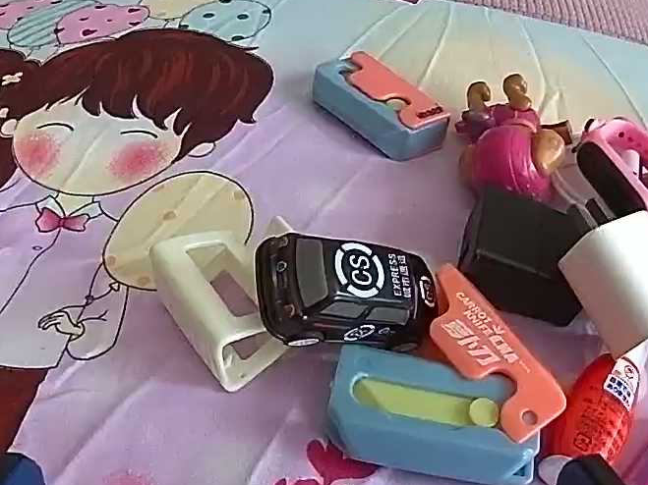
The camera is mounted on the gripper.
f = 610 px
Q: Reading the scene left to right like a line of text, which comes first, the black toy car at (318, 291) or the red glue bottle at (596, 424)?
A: The black toy car
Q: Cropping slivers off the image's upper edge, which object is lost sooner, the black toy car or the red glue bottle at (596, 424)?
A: The black toy car
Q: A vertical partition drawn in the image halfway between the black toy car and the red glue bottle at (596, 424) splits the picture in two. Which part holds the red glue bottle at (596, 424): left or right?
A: Right
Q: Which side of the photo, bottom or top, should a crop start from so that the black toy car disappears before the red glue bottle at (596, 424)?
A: Top
